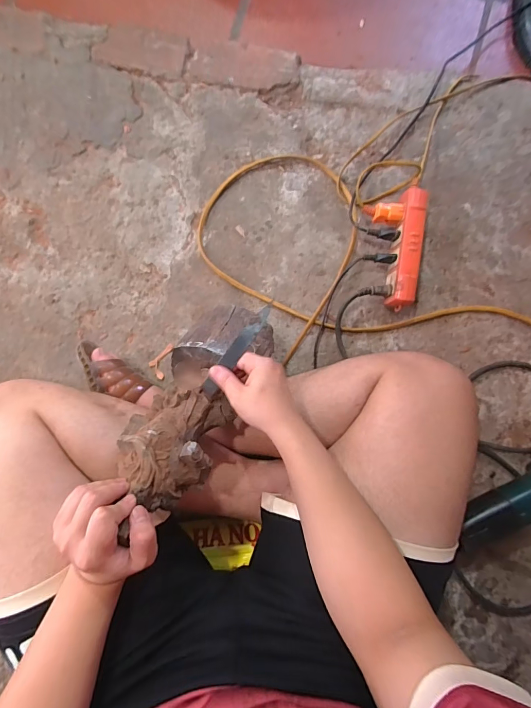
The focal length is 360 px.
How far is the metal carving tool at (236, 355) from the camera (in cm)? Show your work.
Edges: (269, 306), (205, 395)
True size parallel to the image plane ≈ 13.4 cm
Size in pixels = √((269 - 205)² + (395 - 306)²) = 110 px
Distance from the camera = focal length × true size / size in pixels = 360 × 13.4 / 110 = 43.9 cm
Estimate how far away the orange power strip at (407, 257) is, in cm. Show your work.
Edges: (415, 186), (398, 310)
True size parallel to the image plane ≈ 21.5 cm
Size in pixels = √((415 - 398)² + (310 - 186)²) = 125 px
Distance from the camera = focal length × true size / size in pixels = 360 × 21.5 / 125 = 61.9 cm
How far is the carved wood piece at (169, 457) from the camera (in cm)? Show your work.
Edges: (129, 492), (228, 402)
True size parallel to the image plane ≈ 16.0 cm
Size in pixels = √((228 - 129)² + (492 - 402)²) = 134 px
Distance from the camera = focal length × true size / size in pixels = 360 × 16.0 / 134 = 43.0 cm
